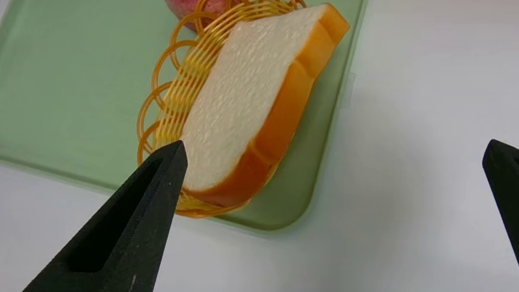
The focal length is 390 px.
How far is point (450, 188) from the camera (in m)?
0.270
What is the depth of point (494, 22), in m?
0.293
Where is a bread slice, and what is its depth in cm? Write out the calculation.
Pixel: (244, 115)
Opposite edges: (203, 200), (299, 9)
Apparent span = sqrt((299 - 203)^2 + (200 - 9)^2) = 214 px
Real span: about 13.0 cm
Distance = focal length * real span / apparent span = 390 * 13.0 / 214 = 23.7 cm
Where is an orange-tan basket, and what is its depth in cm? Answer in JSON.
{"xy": [172, 96], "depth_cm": 29.3}
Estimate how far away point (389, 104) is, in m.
0.296
